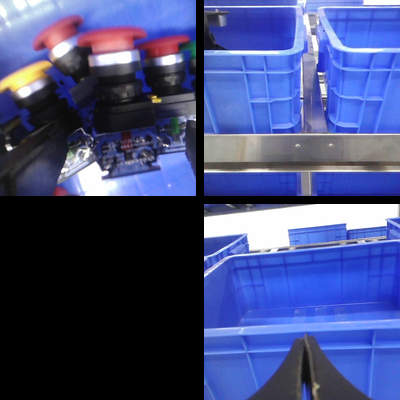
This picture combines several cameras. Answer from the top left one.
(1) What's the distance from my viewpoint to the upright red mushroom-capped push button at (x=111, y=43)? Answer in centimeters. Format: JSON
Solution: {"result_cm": 10.0}
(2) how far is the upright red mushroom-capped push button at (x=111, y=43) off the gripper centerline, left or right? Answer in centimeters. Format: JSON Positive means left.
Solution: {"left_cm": 0.6}
